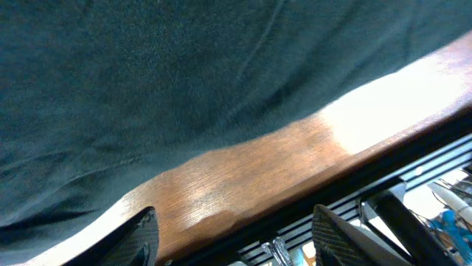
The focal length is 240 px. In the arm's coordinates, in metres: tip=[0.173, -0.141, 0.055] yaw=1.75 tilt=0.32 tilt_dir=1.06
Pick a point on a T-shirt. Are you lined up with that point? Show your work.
T-shirt: at (146, 82)
Spot straight below the gripper: (208, 124)
Error right in the picture ≈ -0.030 m
Error up in the picture ≈ 0.032 m
Picture right, in the arm's axes = (cos(yaw), sin(yaw)) = (cos(1.75), sin(1.75)) = (-0.178, 0.984)
Picture up, in the arm's axes = (-sin(yaw), cos(yaw)) = (-0.984, -0.178)
Move = error right × picture right + error up × picture up = -0.030 × (-0.178, 0.984) + 0.032 × (-0.984, -0.178) = (-0.026, -0.035) m
Goal = tip + move = (0.173, -0.141) + (-0.026, -0.035) = (0.147, -0.176) m
Distance to move = √((-0.026)² + (-0.035)²) = 0.044 m
Lined up (within 0.02 m)? 0.044 ≥ 0.02, so no
